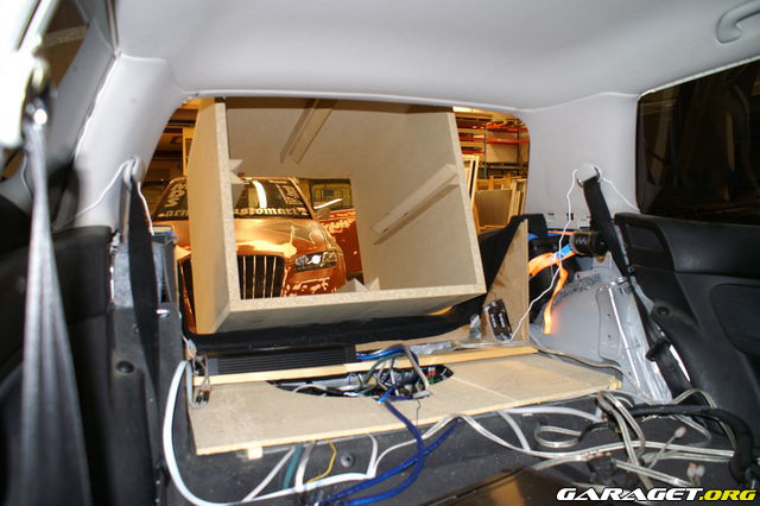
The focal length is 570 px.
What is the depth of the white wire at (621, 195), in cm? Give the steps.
Opposite edges: (603, 177), (637, 211)
Real size ~ 12.3 cm
Size in the image = sqrt((637 - 603)**2 + (211 - 177)**2) = 48 px
Distance = focal length * real size / size in the image = 570 * 12.3 / 48 = 146.1 cm
